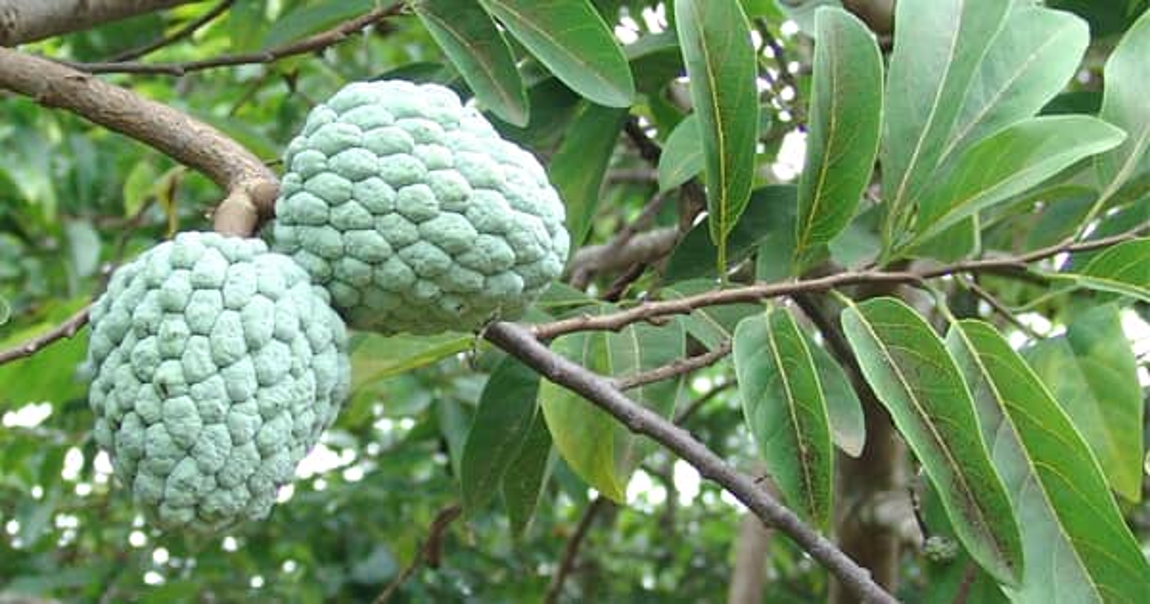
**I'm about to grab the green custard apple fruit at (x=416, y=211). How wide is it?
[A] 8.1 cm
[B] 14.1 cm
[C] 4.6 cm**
[A]

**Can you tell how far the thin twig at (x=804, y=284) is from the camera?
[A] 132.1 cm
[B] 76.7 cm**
[B]

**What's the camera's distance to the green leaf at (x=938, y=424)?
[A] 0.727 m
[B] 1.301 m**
[A]

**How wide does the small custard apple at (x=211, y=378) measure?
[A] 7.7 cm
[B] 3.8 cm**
[A]

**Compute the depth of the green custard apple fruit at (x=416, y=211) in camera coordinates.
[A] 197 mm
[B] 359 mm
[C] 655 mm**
[C]

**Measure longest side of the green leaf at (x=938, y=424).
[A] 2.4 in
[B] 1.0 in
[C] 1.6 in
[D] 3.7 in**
[D]

